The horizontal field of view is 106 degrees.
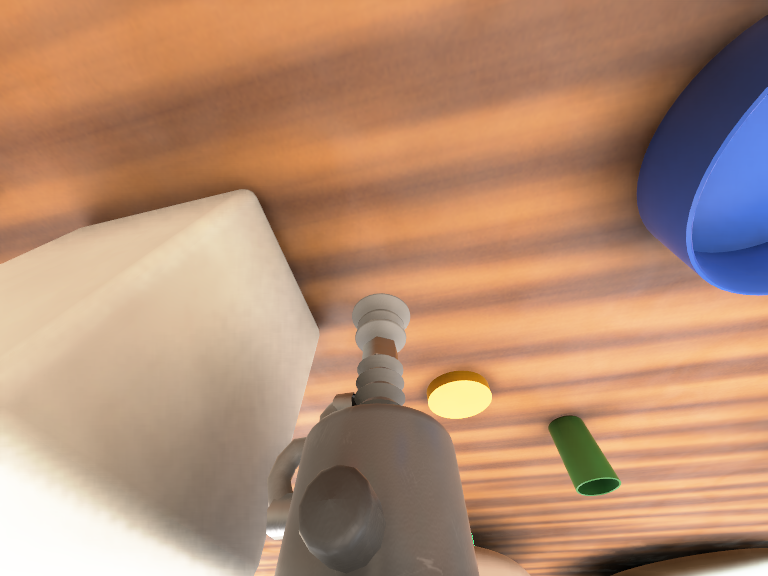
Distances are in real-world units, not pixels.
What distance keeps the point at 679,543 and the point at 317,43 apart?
678 mm

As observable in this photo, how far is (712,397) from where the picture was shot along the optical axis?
21.2 centimetres

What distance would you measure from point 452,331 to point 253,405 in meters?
0.116

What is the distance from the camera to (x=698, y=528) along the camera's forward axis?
0.364m

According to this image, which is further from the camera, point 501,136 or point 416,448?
point 501,136

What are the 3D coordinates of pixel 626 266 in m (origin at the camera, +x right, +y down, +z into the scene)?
(0.125, -0.011, 0.150)

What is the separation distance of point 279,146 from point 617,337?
215 mm

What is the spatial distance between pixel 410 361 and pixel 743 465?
34.9 centimetres

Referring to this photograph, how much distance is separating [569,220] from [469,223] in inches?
1.84

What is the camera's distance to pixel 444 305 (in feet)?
0.539

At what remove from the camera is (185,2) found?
0.309 ft

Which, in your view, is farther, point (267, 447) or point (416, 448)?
point (267, 447)

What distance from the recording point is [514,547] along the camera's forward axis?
40.7 centimetres

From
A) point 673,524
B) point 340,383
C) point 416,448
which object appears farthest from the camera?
point 673,524

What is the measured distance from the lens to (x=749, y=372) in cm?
19.7

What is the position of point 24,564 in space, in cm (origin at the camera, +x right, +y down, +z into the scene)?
(-8.8, 6.8, 7.1)

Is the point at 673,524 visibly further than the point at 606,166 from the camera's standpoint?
Yes

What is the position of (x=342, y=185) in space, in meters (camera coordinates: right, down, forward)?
(-0.018, -0.045, 0.127)

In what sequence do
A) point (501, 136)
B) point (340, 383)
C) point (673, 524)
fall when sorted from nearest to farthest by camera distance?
point (501, 136), point (340, 383), point (673, 524)

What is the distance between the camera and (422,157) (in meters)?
0.120

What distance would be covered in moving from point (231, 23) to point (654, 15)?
5.53 inches

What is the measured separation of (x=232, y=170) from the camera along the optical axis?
0.405ft

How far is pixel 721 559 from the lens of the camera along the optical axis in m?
0.370
